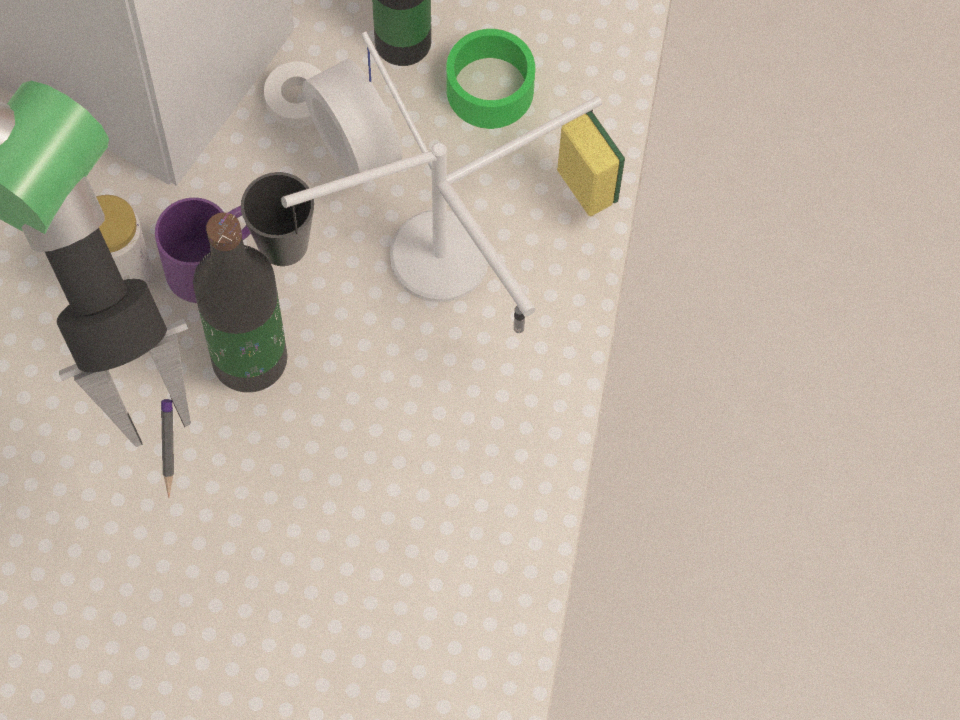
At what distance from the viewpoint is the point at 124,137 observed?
96.31 inches

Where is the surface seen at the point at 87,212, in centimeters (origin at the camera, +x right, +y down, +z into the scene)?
(-32.4, -12.2, 200.1)

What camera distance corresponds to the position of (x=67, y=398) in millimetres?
2399

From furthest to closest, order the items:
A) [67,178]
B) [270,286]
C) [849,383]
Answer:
[849,383] → [270,286] → [67,178]

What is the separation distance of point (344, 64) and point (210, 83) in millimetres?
144

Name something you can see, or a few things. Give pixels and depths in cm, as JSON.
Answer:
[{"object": "bottle", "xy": [239, 309], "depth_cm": 222.5}]

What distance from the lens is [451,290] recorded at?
2433 mm

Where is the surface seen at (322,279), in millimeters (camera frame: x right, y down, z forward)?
(-159, -81, 2452)

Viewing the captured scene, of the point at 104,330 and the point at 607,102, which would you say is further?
the point at 607,102

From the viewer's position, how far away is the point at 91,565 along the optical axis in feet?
7.658

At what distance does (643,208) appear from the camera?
3.384m

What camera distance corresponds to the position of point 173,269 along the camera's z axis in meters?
2.377

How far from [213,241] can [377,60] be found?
10.59 inches

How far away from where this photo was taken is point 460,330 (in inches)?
95.75

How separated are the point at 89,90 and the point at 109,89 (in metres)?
0.042

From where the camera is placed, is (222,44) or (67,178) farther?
(222,44)

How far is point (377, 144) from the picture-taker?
2.361 m

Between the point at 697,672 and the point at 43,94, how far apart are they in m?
1.460
